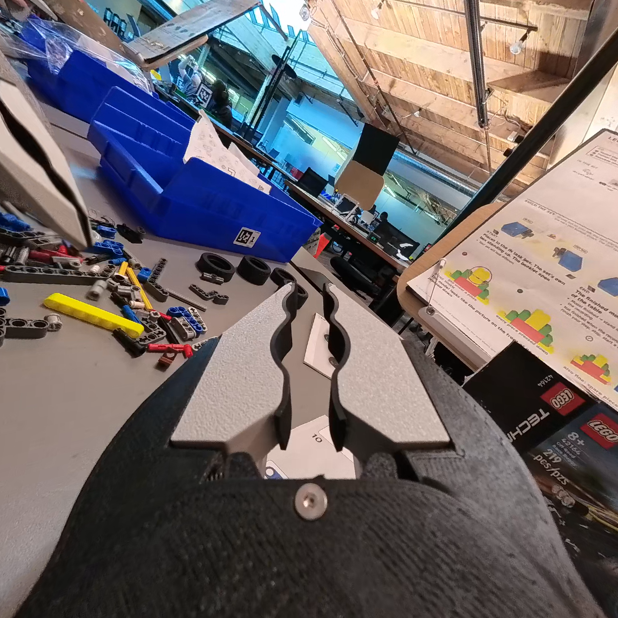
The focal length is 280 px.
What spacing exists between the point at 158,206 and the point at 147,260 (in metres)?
0.066

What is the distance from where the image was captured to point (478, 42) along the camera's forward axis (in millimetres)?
3050

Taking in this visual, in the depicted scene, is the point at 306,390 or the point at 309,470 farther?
the point at 306,390

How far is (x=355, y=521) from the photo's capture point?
47 mm

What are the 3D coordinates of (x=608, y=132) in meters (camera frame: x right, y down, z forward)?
(0.485, -0.285, 0.446)

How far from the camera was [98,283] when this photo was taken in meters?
0.202

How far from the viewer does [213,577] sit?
0.135 feet

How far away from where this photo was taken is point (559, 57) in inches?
122.18

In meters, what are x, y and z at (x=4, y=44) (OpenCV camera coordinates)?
(-0.475, -0.411, 0.431)

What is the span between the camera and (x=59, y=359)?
151 mm

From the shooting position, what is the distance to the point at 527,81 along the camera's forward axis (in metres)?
3.481

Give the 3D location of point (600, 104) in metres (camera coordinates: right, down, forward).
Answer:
(2.692, -1.889, 2.547)

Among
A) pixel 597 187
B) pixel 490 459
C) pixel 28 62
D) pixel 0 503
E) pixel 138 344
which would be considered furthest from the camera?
pixel 28 62

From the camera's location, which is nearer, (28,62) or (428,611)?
(428,611)

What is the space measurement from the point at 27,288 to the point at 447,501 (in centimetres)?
24.3

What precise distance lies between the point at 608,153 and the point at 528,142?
30.2 cm

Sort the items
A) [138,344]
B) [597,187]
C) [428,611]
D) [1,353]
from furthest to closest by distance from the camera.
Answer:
[597,187] > [138,344] > [1,353] > [428,611]

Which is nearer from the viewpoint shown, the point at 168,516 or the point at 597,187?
the point at 168,516

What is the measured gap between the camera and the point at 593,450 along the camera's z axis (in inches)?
8.27

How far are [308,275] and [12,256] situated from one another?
1.425 feet

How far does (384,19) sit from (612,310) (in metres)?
6.166

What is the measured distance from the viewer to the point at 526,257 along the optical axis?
379mm

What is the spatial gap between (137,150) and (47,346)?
0.388 metres
